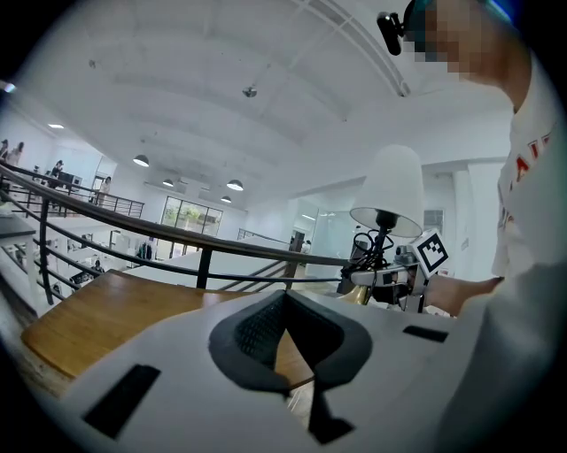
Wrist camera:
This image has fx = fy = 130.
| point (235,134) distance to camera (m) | 3.33 |
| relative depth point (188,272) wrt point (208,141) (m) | -2.92 |
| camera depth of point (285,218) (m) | 3.86 |
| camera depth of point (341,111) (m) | 1.96 |
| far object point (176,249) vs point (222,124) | point (176,249) |
